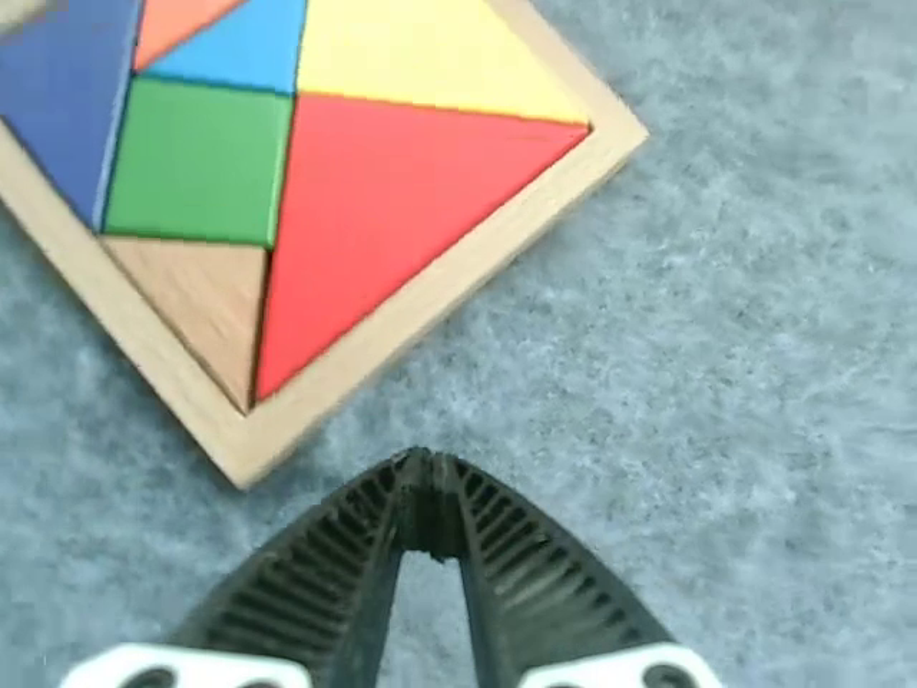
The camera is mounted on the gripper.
**Do you know how wide the green square is?**
35 millimetres, roughly.

